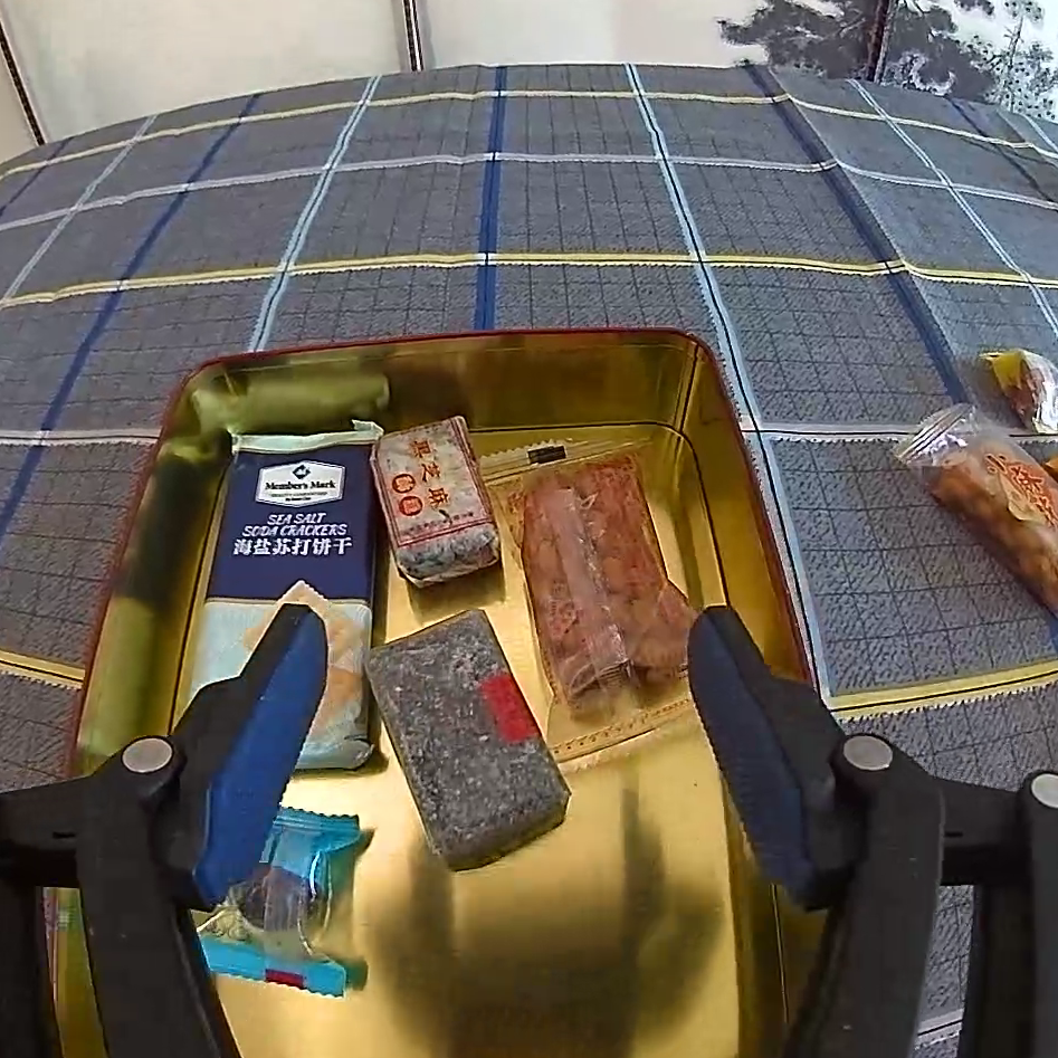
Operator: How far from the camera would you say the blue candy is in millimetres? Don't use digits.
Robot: One hundred thirty-four millimetres
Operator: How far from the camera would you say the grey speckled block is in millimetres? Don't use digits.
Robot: One hundred sixty millimetres
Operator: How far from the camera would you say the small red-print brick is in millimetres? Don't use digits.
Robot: Two hundred six millimetres
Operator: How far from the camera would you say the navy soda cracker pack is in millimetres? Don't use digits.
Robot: Two hundred nine millimetres
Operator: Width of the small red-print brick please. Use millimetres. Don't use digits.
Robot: Thirty-two millimetres
